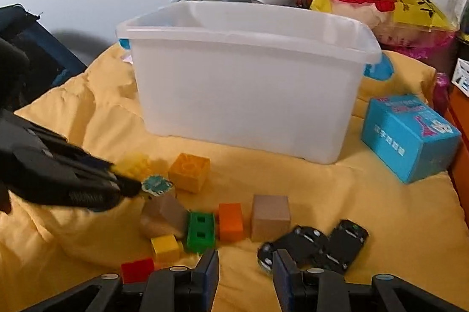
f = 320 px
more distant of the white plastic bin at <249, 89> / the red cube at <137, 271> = the white plastic bin
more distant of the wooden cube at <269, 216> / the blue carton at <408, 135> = the blue carton
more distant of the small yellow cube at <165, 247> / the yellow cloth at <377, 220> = the yellow cloth
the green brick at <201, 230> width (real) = 2.2 cm
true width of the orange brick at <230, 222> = 2.2 cm
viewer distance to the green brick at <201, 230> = 25.4 cm
